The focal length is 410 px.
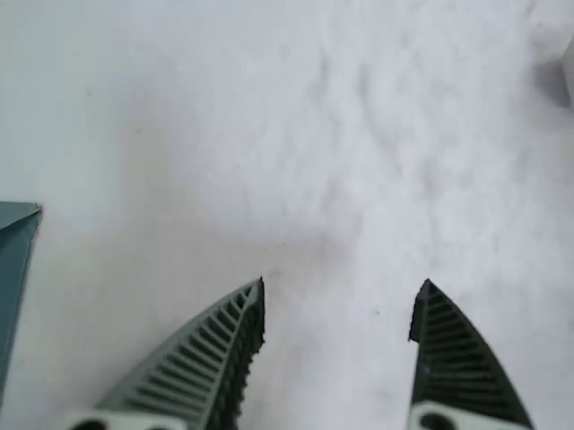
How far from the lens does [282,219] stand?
0.521 feet

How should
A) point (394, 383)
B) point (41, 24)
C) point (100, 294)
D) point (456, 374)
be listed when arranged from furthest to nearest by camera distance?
point (41, 24) > point (100, 294) > point (394, 383) > point (456, 374)

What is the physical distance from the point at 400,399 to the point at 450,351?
0.062 metres

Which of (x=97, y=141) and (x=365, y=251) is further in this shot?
(x=97, y=141)

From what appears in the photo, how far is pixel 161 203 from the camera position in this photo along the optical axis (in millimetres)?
167

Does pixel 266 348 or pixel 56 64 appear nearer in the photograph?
pixel 266 348

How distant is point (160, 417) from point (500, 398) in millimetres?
65

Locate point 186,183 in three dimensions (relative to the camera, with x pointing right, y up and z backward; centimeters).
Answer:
(-3.8, 1.1, -16.7)

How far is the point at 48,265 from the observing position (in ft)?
0.563

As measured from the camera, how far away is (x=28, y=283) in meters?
0.172

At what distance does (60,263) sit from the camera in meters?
0.171

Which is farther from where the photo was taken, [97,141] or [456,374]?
[97,141]

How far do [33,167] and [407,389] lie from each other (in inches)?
6.95

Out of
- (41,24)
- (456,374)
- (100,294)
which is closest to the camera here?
(456,374)

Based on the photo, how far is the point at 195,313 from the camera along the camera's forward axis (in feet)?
0.521

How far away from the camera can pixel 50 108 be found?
18.2 cm

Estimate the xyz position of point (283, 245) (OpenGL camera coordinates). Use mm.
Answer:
(2, -14, -157)

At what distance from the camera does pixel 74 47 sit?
0.184 m

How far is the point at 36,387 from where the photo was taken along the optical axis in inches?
6.52

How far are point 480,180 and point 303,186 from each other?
6.5 cm

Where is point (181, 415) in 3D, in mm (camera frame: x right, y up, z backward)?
(-19, -40, -80)

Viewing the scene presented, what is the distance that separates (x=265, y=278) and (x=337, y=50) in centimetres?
9.5

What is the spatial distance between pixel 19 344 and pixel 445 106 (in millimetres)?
195
